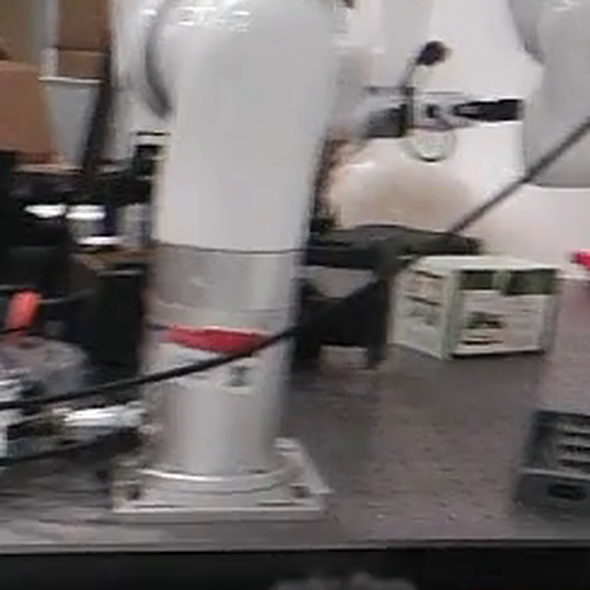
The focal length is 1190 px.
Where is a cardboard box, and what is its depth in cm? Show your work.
Position in the image: (460, 303)
Edge pixels: (475, 257), (475, 354)
Size in the image = 354 - 257 = 97 px
Physical size ≈ 10.2 cm
Distance from the camera = focal length * physical size / size in the image = 1190 * 10.2 / 97 = 125.1 cm
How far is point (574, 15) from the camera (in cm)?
80.2
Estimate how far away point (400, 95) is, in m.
1.68
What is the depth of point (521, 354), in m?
1.28
